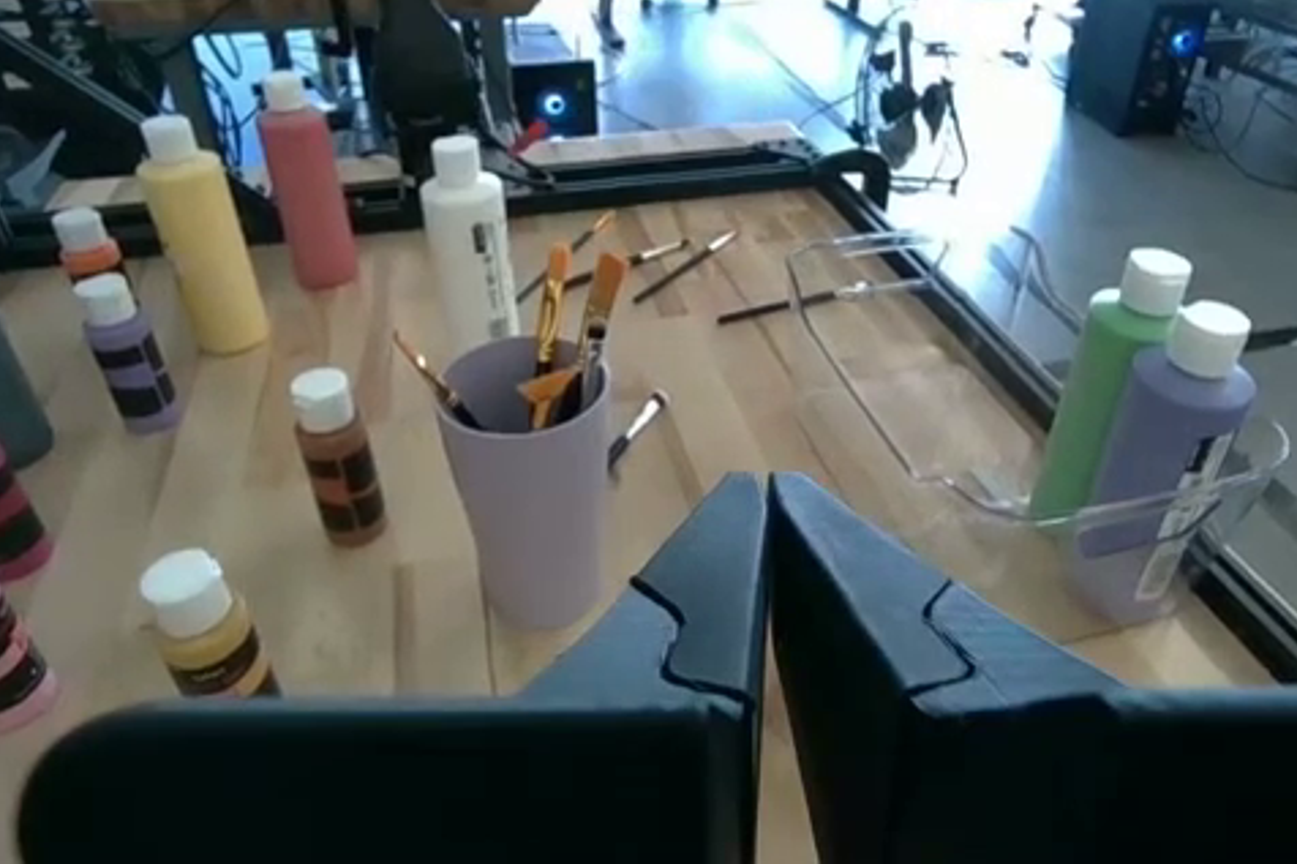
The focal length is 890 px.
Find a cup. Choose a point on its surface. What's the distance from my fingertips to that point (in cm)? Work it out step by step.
Where the fingertips would meet: pixel (782, 522), depth ≈ 10.9 cm
Cup: pixel (529, 472), depth ≈ 37.8 cm
Forward = object depth - fingertip depth = 37.8 - 10.9 = 26.9 cm
Right of the fingertips ≈ -8.1 cm
Down from the fingertips ≈ 2.5 cm
Straight-line distance = √(forward² + right² + down²) = √(26.9² + (-8.1)² + 2.5²) = 28.2 cm
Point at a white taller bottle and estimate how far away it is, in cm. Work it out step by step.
Location: (464, 192)
Edge pixels: (432, 249), (507, 235)
Size in the image = √((507 - 432)² + (249 - 235)²) = 76 px
Physical size ≈ 4.6 cm
Distance = focal length · physical size / size in the image = 890 · 4.6 / 76 = 53.9 cm
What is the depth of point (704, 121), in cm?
318.3
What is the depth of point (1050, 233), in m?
2.62
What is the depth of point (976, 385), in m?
0.61
